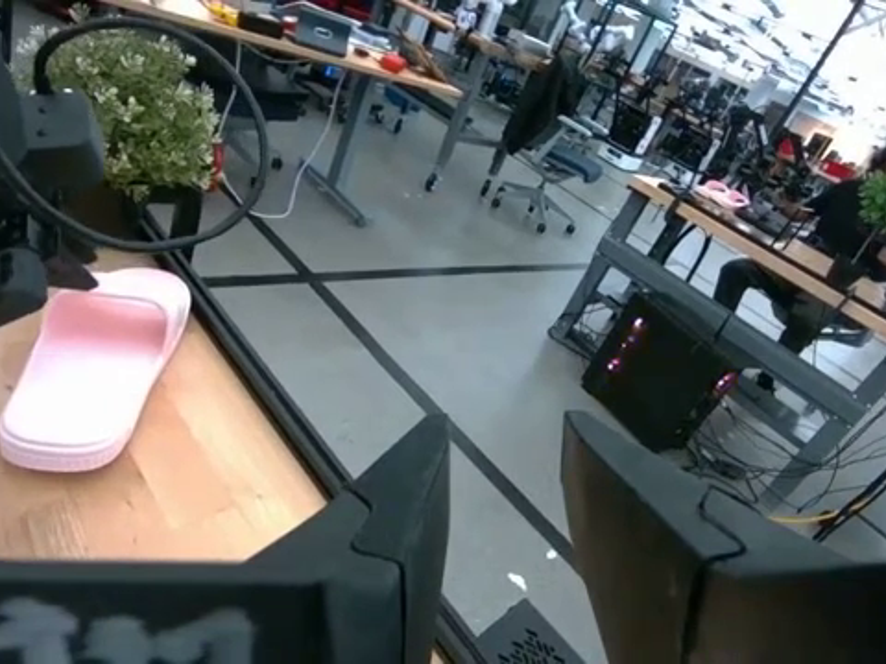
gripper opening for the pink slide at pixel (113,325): 0.089 metres.
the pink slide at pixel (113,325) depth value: 0.477 metres.
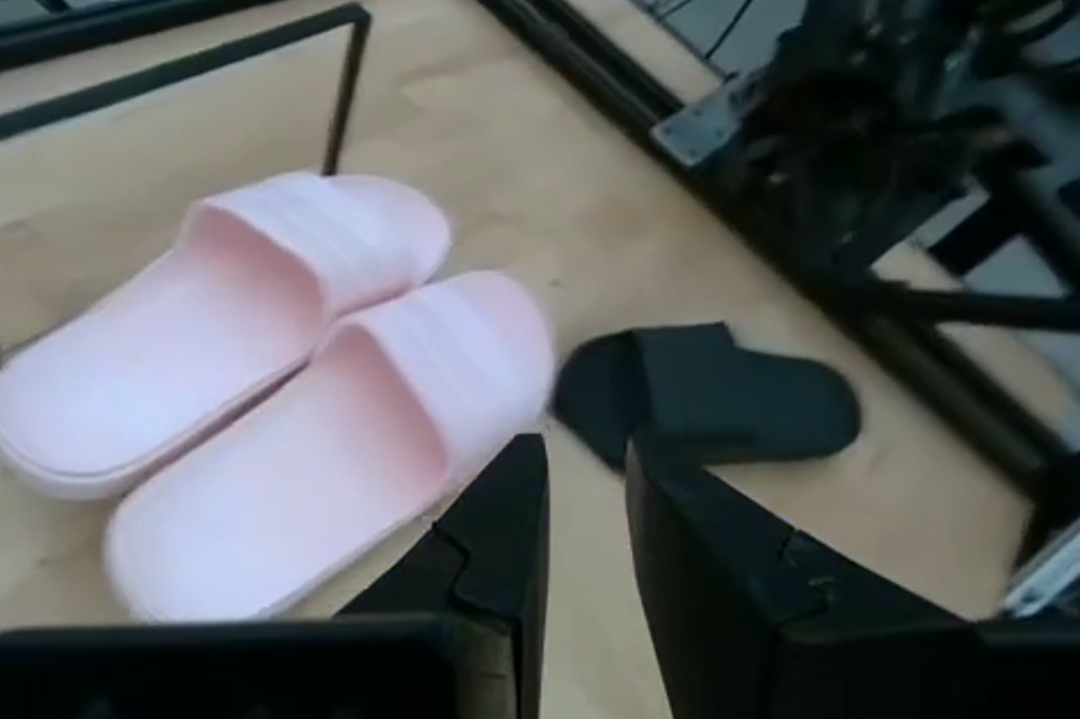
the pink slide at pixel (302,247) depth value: 0.352 metres.
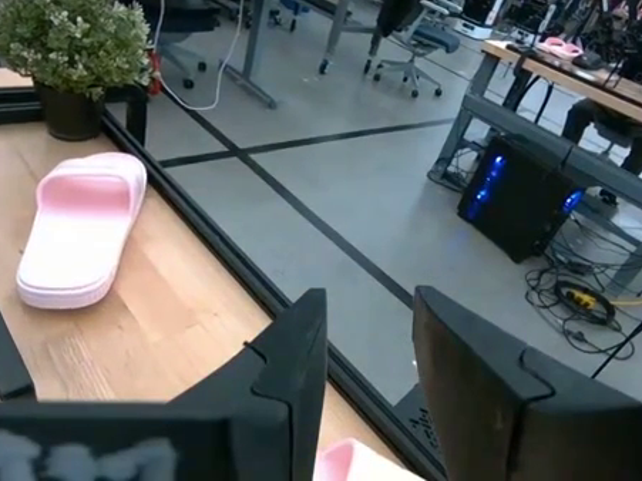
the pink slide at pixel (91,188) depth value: 0.481 metres.
